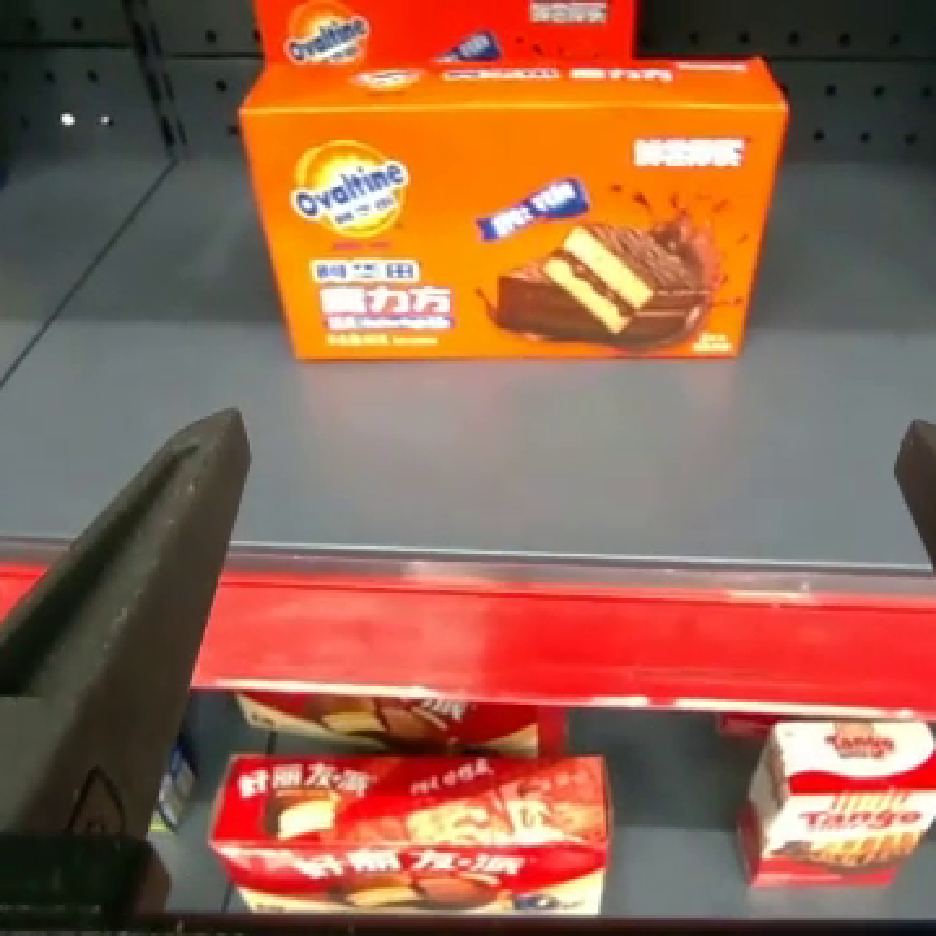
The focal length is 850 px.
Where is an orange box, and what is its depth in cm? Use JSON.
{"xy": [513, 209], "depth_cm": 28.0}
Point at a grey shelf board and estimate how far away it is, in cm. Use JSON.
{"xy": [669, 464], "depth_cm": 28.1}
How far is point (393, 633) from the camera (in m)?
0.26
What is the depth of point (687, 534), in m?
0.26
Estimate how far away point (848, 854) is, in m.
0.52
